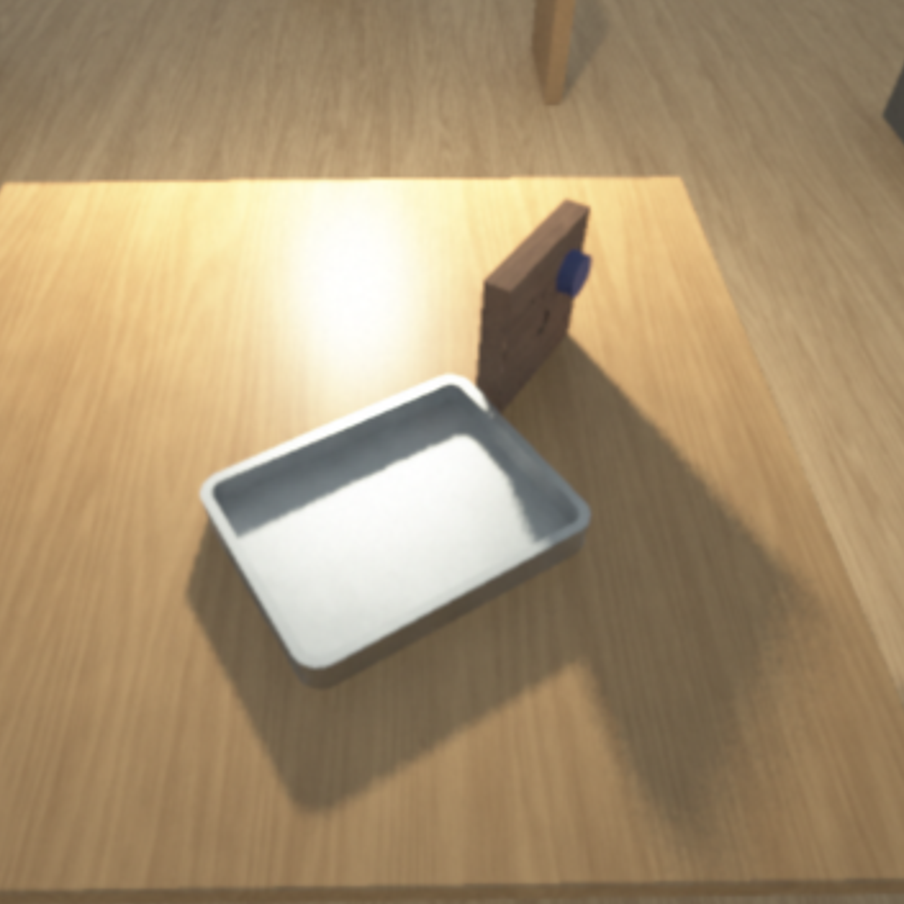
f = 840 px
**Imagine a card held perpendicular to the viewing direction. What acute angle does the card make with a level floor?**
Approx. 42°.

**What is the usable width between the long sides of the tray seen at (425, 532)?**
Approx. 18.6 centimeters.

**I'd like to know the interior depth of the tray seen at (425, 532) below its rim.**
Approx. 2.5 centimeters.

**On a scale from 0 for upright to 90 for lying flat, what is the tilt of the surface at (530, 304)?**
Approx. 1°.

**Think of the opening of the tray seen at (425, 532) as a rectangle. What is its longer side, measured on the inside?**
Approx. 24.2 centimeters.

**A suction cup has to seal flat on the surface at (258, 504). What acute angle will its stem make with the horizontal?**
Approx. 90°.

